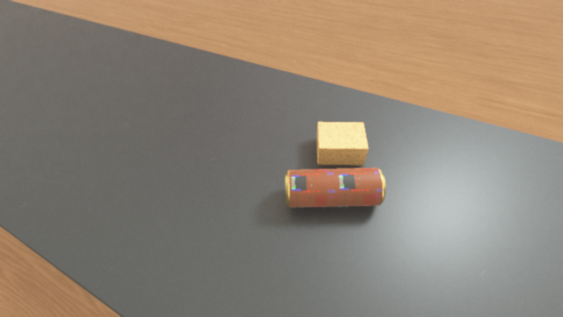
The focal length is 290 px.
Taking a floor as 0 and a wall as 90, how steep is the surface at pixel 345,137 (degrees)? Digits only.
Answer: 0
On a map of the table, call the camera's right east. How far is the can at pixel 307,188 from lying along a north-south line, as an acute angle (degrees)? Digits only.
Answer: 87
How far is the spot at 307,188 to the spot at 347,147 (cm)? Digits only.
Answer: 10.5
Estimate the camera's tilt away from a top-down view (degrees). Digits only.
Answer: 42
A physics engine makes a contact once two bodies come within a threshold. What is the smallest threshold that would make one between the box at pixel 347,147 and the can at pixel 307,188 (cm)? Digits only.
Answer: 3.6
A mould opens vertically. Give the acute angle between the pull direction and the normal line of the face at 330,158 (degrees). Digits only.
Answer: 90
